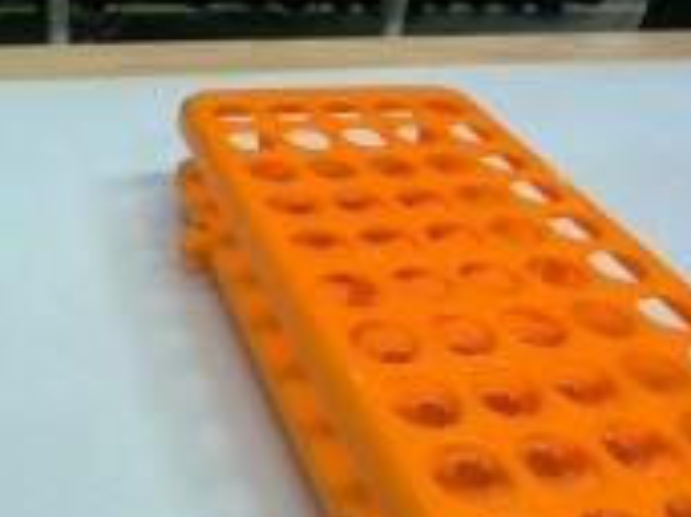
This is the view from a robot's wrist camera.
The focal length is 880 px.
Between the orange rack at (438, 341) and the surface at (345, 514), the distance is 5.4cm.
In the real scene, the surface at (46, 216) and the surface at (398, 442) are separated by 19.3cm, point to point.
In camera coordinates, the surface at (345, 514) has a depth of 21.7cm.
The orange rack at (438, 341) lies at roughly 24.3cm from the camera.
